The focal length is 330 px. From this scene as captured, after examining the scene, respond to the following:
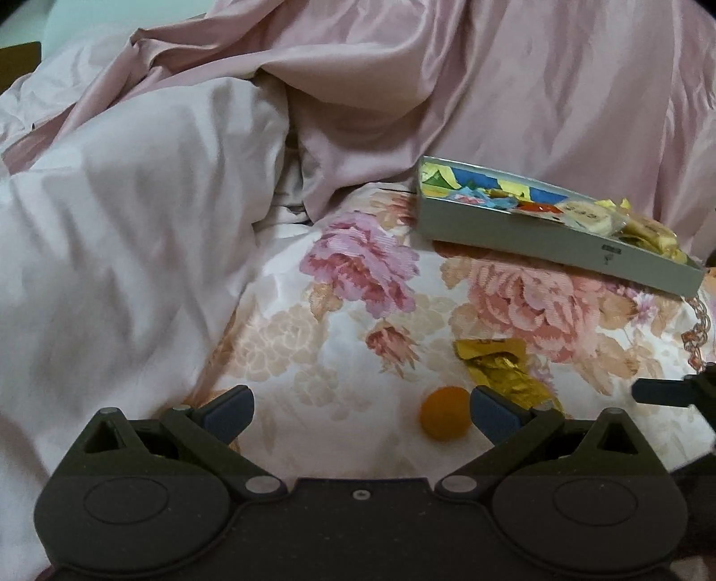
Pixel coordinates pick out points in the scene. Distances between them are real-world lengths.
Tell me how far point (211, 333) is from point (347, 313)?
0.110 meters

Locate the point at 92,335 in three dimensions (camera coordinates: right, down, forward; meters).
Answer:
(-0.119, 0.012, 0.112)

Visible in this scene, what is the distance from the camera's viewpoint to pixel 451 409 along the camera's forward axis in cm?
19.4

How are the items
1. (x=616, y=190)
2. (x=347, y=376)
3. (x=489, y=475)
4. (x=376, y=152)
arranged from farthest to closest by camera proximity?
(x=616, y=190)
(x=376, y=152)
(x=347, y=376)
(x=489, y=475)

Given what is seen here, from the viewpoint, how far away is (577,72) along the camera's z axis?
1.225 ft

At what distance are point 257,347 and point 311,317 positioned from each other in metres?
0.051

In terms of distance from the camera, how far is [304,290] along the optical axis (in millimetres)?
295

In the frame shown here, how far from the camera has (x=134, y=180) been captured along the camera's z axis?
134mm

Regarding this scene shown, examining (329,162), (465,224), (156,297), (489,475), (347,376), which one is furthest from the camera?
(329,162)

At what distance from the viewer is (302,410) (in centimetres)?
21.0

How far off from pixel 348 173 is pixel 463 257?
17.9 cm

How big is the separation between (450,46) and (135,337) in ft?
1.551

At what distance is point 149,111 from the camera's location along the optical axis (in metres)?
0.150

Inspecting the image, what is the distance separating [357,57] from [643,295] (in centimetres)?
38.2

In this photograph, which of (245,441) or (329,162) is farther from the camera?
(329,162)

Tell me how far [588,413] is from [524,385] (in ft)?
0.212

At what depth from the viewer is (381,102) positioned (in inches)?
13.02

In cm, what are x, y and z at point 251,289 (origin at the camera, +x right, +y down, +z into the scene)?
(-9.0, -1.5, 26.5)

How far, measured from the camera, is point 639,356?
257 millimetres

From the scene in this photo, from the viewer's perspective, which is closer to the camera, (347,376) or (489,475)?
(489,475)

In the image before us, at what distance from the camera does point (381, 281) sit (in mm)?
291

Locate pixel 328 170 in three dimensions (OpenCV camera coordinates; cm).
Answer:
(-3.7, -15.4, 35.3)

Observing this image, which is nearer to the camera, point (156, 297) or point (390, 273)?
point (156, 297)
